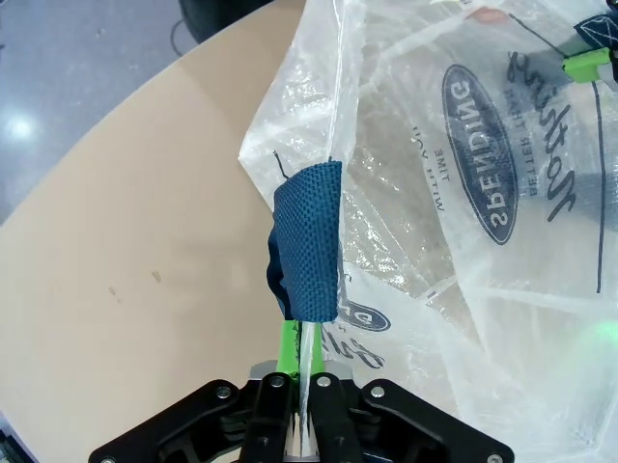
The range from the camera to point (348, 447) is 7cm.
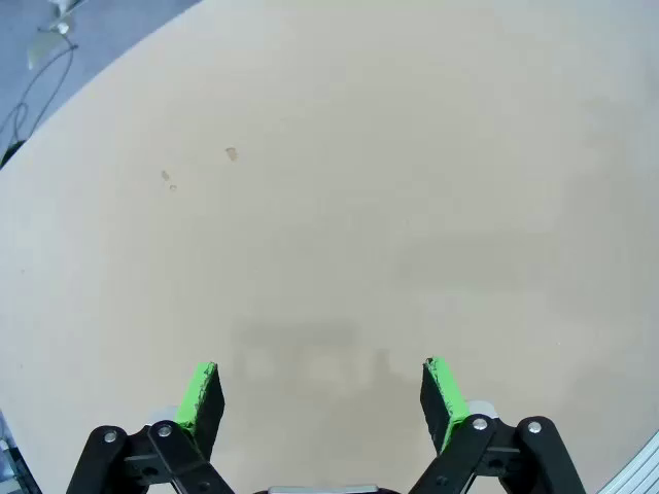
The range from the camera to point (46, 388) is 26cm.
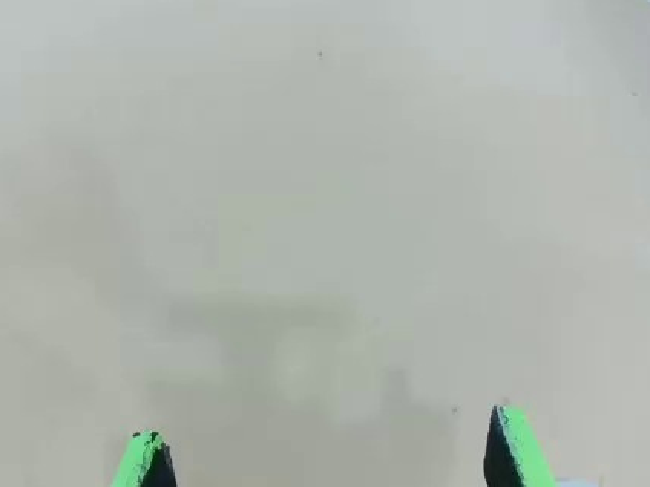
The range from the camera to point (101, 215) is 25cm.
